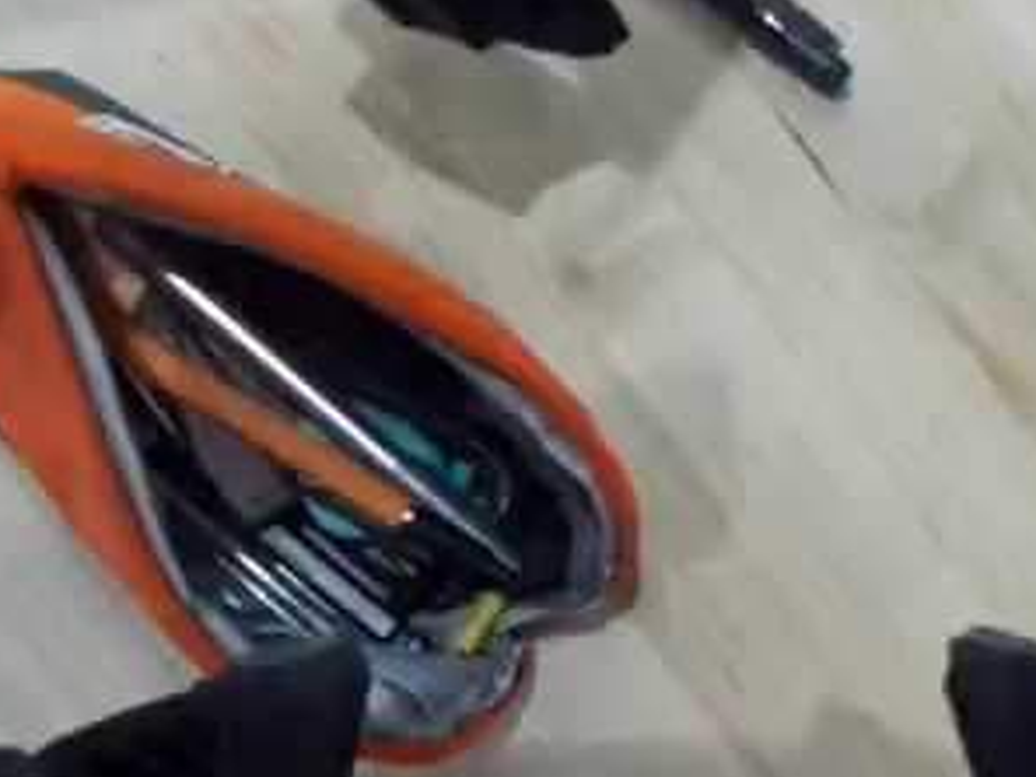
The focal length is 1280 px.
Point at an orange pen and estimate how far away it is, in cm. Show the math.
Pixel: (267, 421)
Edge pixels: (120, 338), (407, 520)
Span in pixels = sqrt((407 - 120)**2 + (520 - 338)**2) = 340 px
Actual span ~ 8.8 cm
Depth = focal length * actual span / span in pixels = 1280 * 8.8 / 340 = 33.1 cm
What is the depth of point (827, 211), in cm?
40.2
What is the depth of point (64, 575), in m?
0.365
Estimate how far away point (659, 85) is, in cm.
39.9
